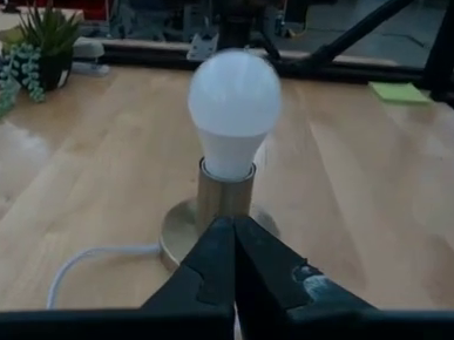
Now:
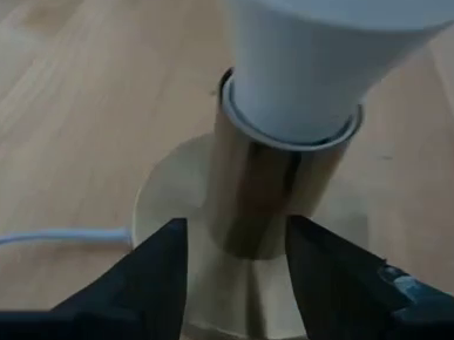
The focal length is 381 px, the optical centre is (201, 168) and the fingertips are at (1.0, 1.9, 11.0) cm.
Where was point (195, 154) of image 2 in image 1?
[189, 203]
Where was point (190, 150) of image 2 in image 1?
[185, 202]
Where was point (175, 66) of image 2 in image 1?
[166, 167]
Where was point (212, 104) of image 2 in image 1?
[190, 185]
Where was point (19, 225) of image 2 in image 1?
[98, 248]
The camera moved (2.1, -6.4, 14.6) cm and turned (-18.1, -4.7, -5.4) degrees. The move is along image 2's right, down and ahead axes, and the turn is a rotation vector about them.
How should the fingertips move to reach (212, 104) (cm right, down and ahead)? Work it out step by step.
In image 1: (190, 185)
Lens distortion: small
Without the rotation = (190, 185) rotated by (18.1, 4.7, 5.4) degrees = (226, 62)
Disparity in y = 62 - 104 = -42 px
Pixels from centre = 62 - 168 = -106 px
Depth = (focal length * move down - pixels from centre * move ahead) / disparity = (381 * (-6.4) - (-106) * 14.6) / (-42) = (-2438.4 - (-1547.6)) / (-42) = -890.8 / (-42) = 21.2 cm
Right of the camera = (x - centre x) * depth / focal length = (212 - 201) * 21.2 / 381 = 0.6 cm
Down from the camera = (y - centre y) * depth / focal length = (104 - 168) * 21.2 / 381 = -3.6 cm
From the fingertips = (right, down, depth) - fingertips = (0.6, -3.6, 21.2) - (1.0, 1.9, 11.0) = (-0.4, -5.5, 10.2) cm
Between the fingers? no
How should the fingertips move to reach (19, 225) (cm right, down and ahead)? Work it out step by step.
In image 1: (98, 248)
Lens distortion: small
Without the rotation = (98, 248) rotated by (18.1, 4.7, 5.4) degrees = (131, 118)
Disparity in x = 131 - 19 = 112 px
Pixels from centre = 131 - 201 = -70 px
Depth = (focal length * move right - pixels from centre * move ahead) / disparity = (381 * 2.1 - (-70) * 14.6) / 112 = (800.1 - (-1022)) / 112 = 1822.1 / 112 = 16.3 cm
Right of the camera = (x - centre x) * depth / focal length = (19 - 201) * 16.3 / 381 = -7.8 cm
Down from the camera = (y - centre y) * depth / focal length = (225 - 168) * 16.3 / 381 = 2.4 cm
From the fingertips = (right, down, depth) - fingertips = (-7.8, 2.4, 16.3) - (1.0, 1.9, 11.0) = (-8.8, 0.5, 5.3) cm
Between the fingers? no
